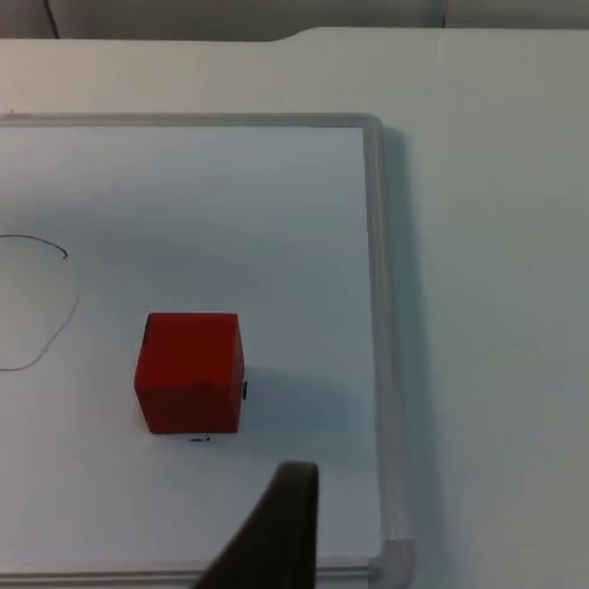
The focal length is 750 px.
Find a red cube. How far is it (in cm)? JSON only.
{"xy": [192, 362], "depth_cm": 39.3}
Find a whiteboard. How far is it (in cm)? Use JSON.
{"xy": [189, 217], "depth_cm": 54.3}
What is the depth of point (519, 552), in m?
0.387
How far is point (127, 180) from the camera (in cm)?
56.9
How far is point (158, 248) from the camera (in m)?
0.522
